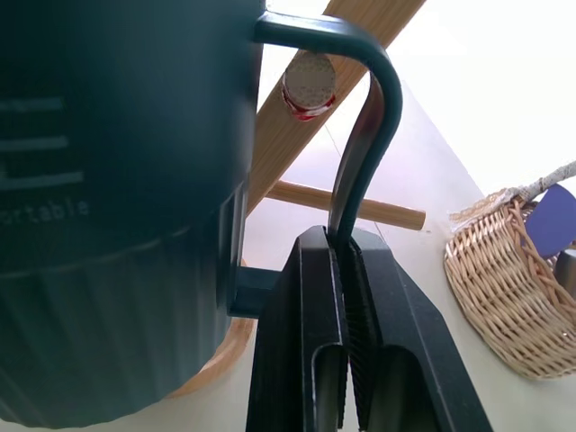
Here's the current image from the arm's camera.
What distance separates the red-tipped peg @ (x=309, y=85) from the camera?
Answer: ~9.1 cm
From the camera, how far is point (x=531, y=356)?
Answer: ~31.8 cm
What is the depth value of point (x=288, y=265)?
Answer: ~7.6 cm
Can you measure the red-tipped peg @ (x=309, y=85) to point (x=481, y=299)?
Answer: ~30.2 cm
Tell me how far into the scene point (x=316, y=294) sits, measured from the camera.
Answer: ~6.5 cm
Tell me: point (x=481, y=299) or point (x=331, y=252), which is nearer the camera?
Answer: Point (x=331, y=252)
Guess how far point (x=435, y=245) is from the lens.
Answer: ~40.3 cm
